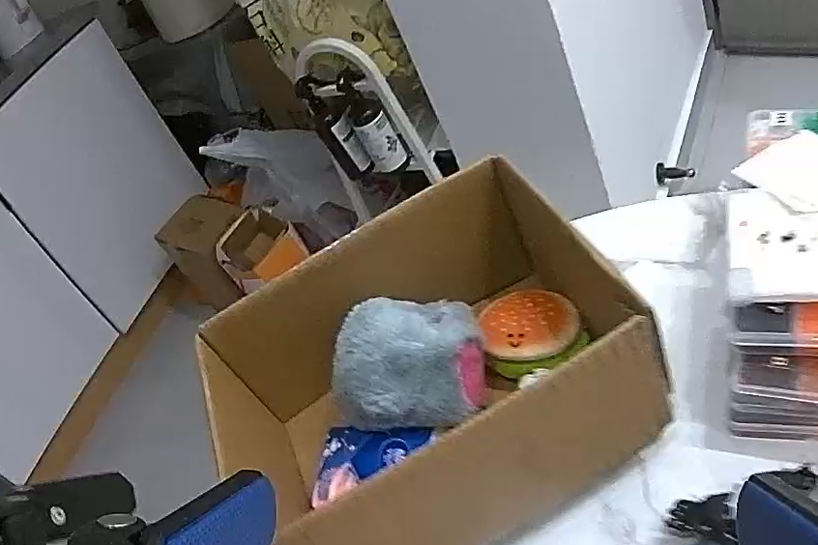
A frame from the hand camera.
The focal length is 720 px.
- With the gripper camera view in mind, would the grey plush toy near x=405, y=360 be narrower than 1 inch? True or false?
- False
- What is the camera-frame offset (left/right, up/down, forward/back) of the grey plush toy near x=405, y=360 relative to the cardboard box near x=481, y=235?
- Left by 1.3 inches, then down by 2.7 inches, then back by 3.3 inches
